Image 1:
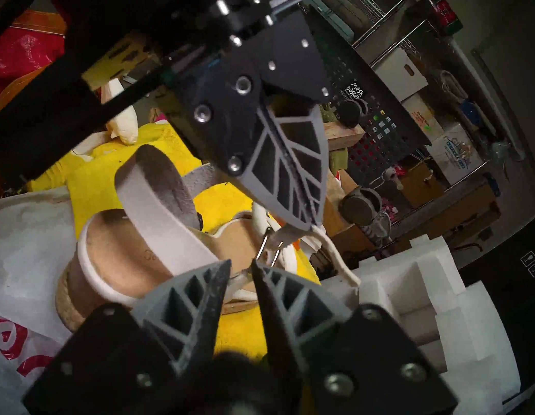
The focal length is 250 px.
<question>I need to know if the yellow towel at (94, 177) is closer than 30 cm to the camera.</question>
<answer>Yes.</answer>
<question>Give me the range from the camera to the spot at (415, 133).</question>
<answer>66.1 cm.</answer>
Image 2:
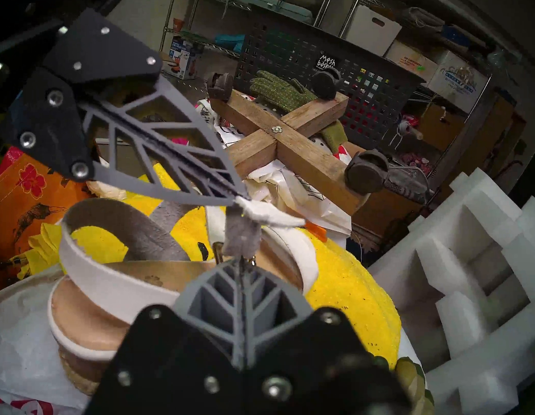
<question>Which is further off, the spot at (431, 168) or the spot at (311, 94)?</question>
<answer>The spot at (431, 168).</answer>
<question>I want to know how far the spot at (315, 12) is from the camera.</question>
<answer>170.8 cm.</answer>
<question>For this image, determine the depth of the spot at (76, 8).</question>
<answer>6.9 cm.</answer>
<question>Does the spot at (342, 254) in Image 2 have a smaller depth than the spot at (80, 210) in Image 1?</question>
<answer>No.</answer>
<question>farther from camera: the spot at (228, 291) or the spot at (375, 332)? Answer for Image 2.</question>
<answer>The spot at (375, 332).</answer>
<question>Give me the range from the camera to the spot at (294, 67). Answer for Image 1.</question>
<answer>9.1 cm.</answer>
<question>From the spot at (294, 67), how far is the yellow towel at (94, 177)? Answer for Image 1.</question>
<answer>18.2 cm.</answer>
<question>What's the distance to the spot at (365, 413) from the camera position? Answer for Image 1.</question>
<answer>4.4 cm.</answer>
